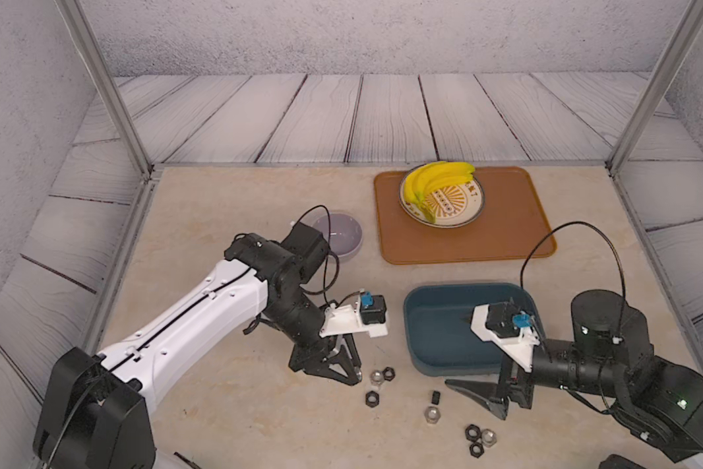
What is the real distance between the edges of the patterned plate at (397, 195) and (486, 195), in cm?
20.5
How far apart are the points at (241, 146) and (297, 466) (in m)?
0.73
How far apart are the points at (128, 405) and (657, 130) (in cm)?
117.6
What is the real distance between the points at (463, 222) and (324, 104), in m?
0.41
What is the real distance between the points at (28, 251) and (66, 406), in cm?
49.7
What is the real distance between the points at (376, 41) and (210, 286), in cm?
66.9
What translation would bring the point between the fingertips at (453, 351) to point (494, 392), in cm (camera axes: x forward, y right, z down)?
-9.1, 2.9, 1.9
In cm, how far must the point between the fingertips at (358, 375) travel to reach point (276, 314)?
16.5
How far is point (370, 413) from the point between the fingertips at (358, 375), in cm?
17.3
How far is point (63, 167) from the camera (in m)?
0.94
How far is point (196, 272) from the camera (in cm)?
104.9
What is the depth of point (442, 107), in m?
1.14
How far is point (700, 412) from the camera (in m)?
0.48
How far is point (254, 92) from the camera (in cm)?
111.2
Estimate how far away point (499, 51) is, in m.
1.04
